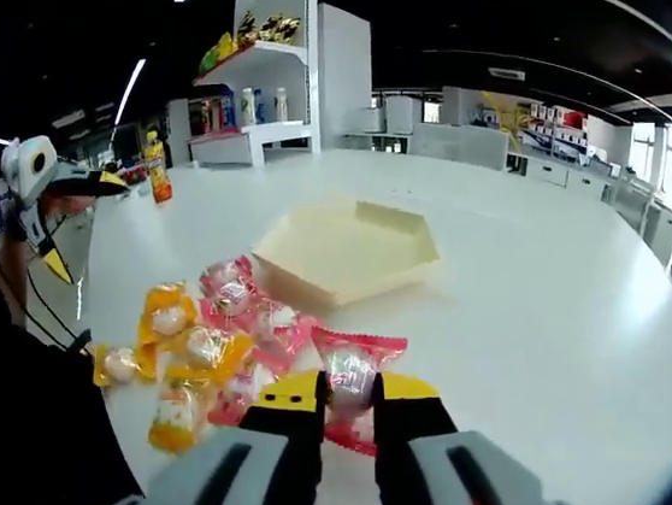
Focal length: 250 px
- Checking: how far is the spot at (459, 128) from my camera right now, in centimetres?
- 91.3 centimetres.
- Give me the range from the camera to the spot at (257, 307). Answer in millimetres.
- 204 millimetres.
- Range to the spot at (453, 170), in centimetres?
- 75.7 centimetres.
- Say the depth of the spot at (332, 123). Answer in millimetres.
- 2654 millimetres.
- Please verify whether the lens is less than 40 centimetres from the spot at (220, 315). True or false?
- True.
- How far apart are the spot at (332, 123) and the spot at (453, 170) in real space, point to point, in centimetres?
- 229.0 centimetres.
